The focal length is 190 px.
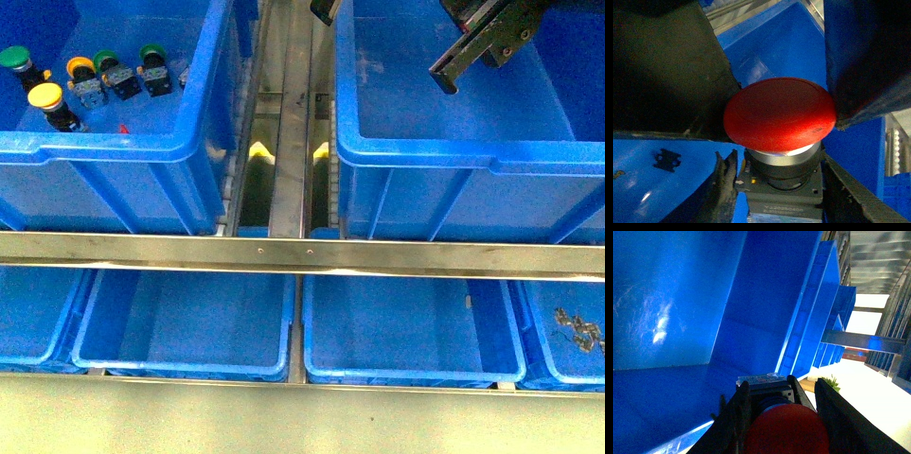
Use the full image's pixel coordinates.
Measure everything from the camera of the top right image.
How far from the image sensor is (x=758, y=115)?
0.213 feet

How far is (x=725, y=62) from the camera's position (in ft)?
0.27

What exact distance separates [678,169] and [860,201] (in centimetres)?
27.1

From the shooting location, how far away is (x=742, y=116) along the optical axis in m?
0.07

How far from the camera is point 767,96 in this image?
7.1cm

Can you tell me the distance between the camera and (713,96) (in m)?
0.08

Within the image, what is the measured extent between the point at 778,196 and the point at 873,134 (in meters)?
0.40

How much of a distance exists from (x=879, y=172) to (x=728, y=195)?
13.82 inches

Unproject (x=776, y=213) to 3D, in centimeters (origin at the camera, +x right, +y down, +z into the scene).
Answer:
(0.7, 4.6, 8.5)

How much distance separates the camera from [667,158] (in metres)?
0.27

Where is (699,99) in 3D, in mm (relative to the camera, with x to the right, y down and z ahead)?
(-24, -5, 71)

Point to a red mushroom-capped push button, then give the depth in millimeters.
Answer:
[778,114], 63 millimeters

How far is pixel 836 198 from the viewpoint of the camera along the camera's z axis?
0.07 m

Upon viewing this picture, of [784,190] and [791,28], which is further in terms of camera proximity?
[791,28]

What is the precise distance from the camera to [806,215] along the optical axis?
0.08m

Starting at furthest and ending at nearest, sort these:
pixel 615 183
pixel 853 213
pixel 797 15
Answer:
pixel 797 15 > pixel 615 183 > pixel 853 213

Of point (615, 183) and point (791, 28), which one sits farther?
point (791, 28)
